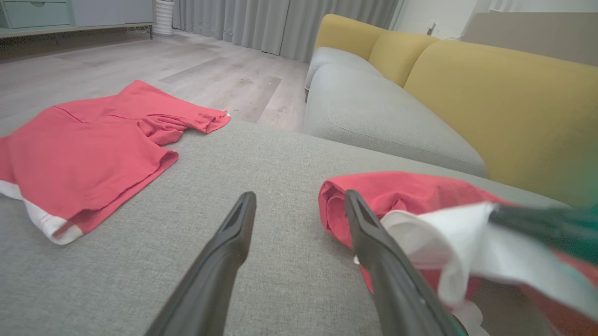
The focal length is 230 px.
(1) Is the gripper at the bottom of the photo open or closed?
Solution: Open
(2) For this image, determine the depth of the yellow backrest @ 490,94. Answer in centimetres.
Solution: 82 centimeters
(3) the depth at the spot at pixel 393,37, in centimetres?
Solution: 197 centimeters
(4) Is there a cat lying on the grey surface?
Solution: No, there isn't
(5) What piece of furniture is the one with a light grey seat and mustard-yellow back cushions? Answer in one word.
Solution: Sofa
